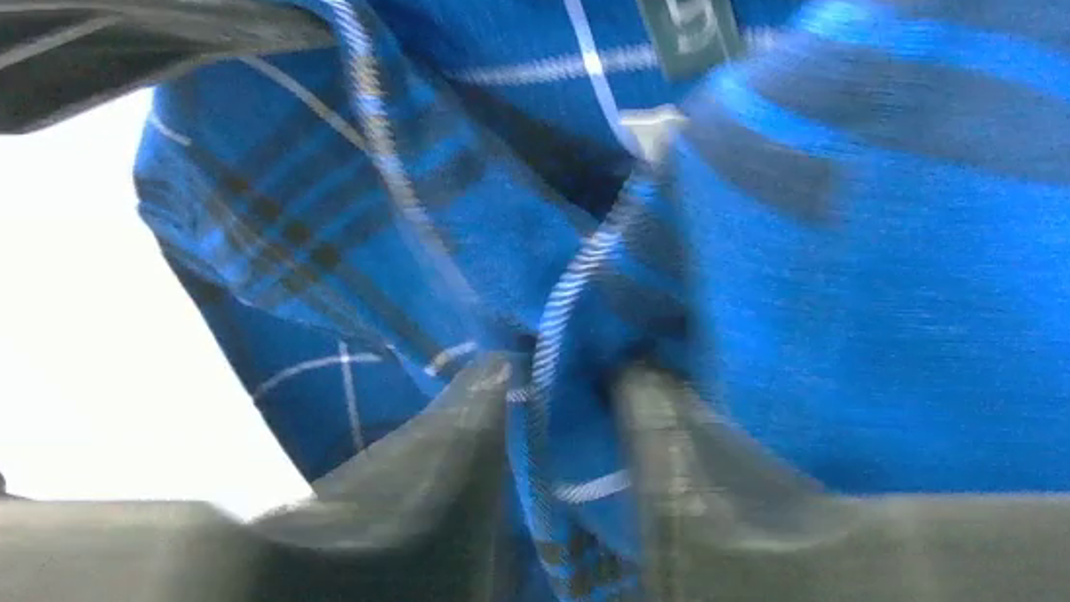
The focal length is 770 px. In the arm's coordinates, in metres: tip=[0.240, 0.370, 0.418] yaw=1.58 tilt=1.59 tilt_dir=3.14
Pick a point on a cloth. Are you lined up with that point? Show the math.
Cloth: at (899, 244)
Going straight down, the gripper lands at: (566, 366)
Gap right in the picture ≈ 0.064 m
Gap up in the picture ≈ -0.010 m (measured in the arm's xy plane; from this camera angle, the point appears above the landing spot)
Picture right, in the arm's axes = (cos(yaw), sin(yaw)) = (cos(1.58), sin(1.58)) = (-0.009, 1.000)
Picture up, in the arm's axes = (-sin(yaw), cos(yaw)) = (-1.000, -0.009)
Move = gap right × picture right + gap up × picture up = 0.064 × (-0.009, 1.000) + (-0.010) × (-1.000, -0.009) = (0.009, 0.064) m
New position = tip + move = (0.240, 0.370) + (0.009, 0.064) = (0.249, 0.434) m
Distance to move = √(0.009² + 0.064²) = 0.065 m
Lined up (within 0.02 m)? 0.065 ≥ 0.02, so no
